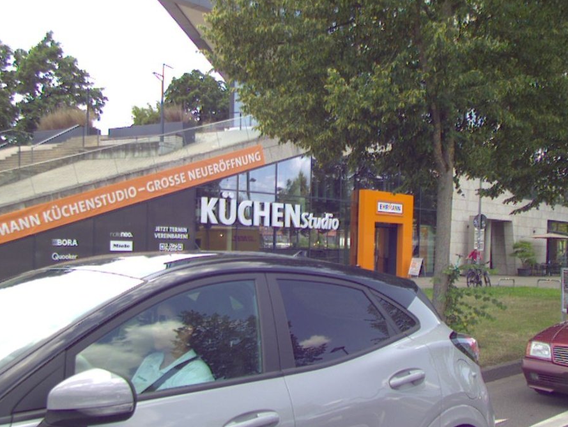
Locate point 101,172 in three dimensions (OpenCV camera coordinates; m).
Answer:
(-6.56, -1.41, 22.64)

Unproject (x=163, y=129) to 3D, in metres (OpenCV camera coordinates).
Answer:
(-5.08, -3.36, 26.73)

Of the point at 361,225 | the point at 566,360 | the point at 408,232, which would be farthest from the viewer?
the point at 408,232

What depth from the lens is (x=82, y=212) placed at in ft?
67.5

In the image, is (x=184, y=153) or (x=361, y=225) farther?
(x=361, y=225)

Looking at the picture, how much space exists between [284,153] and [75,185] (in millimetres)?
9124

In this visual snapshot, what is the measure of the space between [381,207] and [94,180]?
1437 centimetres

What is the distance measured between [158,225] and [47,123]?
15.3 meters

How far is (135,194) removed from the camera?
21858 mm

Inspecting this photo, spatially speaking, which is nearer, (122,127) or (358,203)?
(122,127)

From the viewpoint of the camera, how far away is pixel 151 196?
22.3 metres

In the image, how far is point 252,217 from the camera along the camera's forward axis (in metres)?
25.4

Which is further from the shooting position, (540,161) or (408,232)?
(408,232)

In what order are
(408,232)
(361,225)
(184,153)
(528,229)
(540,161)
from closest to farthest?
1. (540,161)
2. (184,153)
3. (361,225)
4. (408,232)
5. (528,229)

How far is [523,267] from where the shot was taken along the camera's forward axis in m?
40.5

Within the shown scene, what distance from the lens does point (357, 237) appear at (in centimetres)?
2986

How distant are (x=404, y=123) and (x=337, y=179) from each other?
39882mm

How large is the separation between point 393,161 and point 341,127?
141 cm

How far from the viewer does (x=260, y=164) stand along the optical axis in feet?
84.1

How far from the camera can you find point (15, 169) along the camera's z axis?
920 inches

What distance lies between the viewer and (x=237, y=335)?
3.94 metres

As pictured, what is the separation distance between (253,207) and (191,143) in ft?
13.0

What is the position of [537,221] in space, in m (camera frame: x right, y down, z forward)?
(17.07, 0.54, 43.76)
